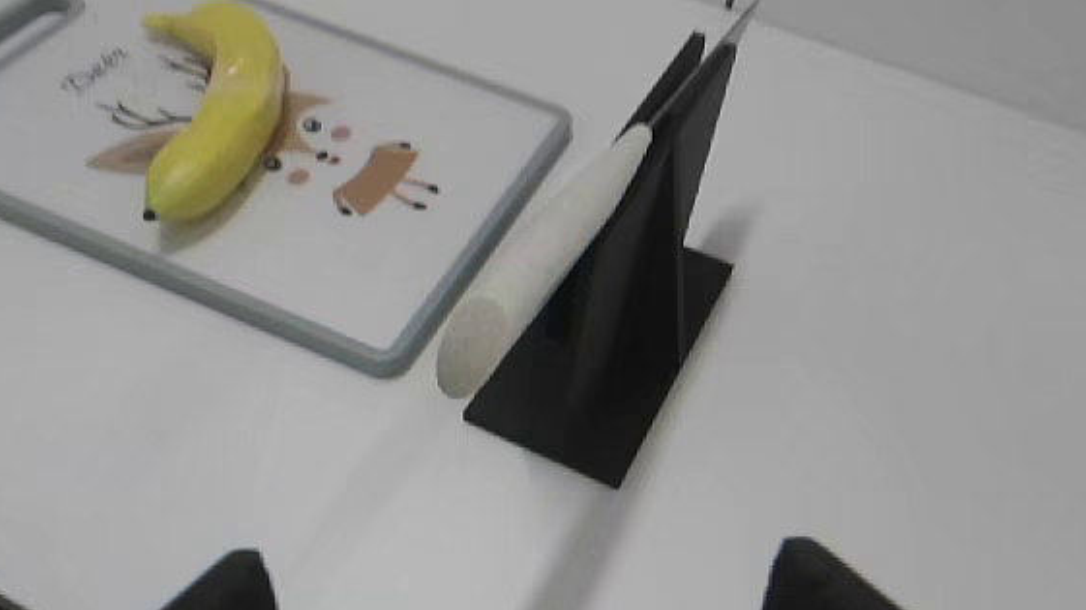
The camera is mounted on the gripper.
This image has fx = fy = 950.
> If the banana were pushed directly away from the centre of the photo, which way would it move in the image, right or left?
left
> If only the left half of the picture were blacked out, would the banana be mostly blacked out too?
yes
